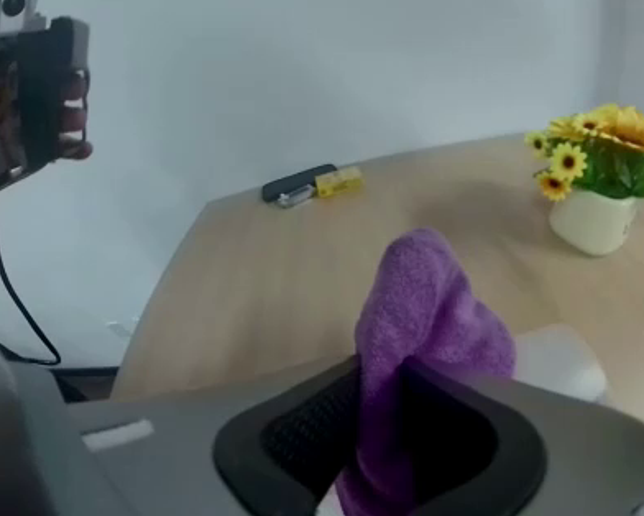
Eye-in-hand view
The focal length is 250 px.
Input: Depth difference? the point at (544,73) vs. the point at (202,365).
Output: 9.6 centimeters
Input: Of the point at (411,188) and the point at (365,349), which one is farther from the camera?
Output: the point at (411,188)
Input: Depth of the point at (331,291) from the viewer?
Output: 29.8 centimeters
Input: distance camera the point at (475,188)
Output: 35.7 centimeters
